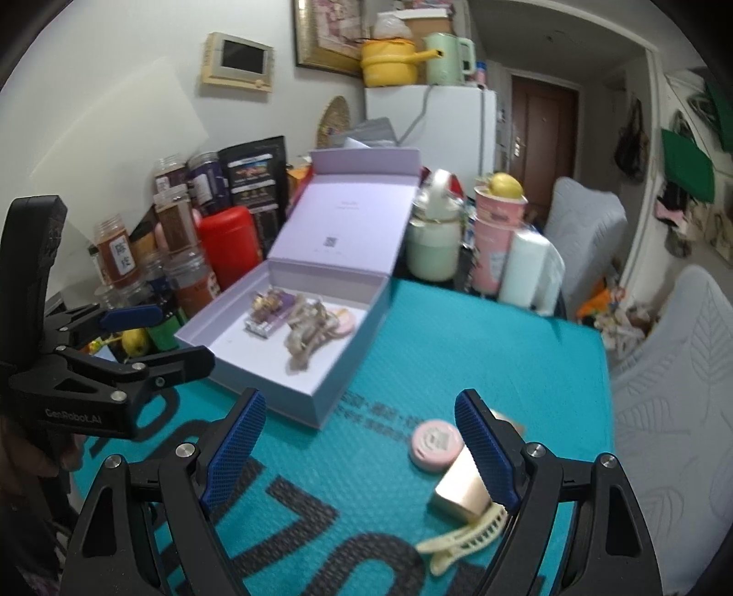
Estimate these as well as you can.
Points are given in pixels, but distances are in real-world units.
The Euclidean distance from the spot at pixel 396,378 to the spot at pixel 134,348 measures 16.0in.
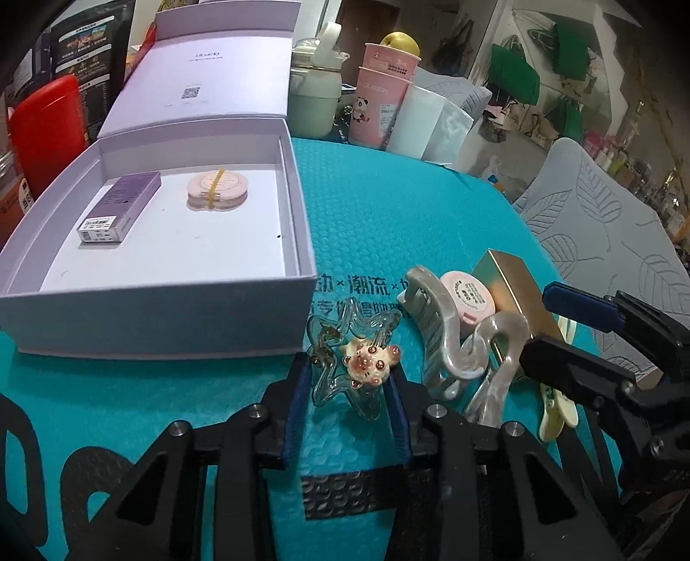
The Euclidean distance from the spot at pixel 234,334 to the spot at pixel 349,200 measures 7.0in.
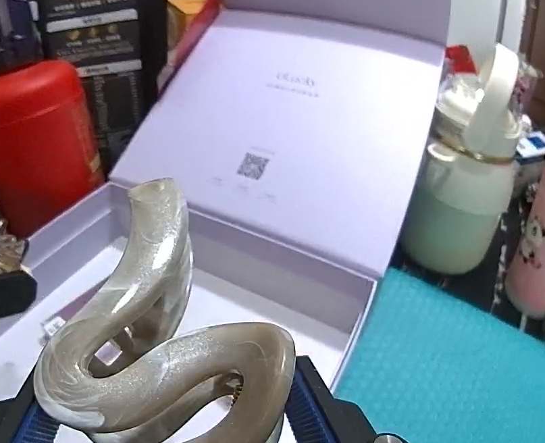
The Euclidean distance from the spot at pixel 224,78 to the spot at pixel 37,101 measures 6.1in.
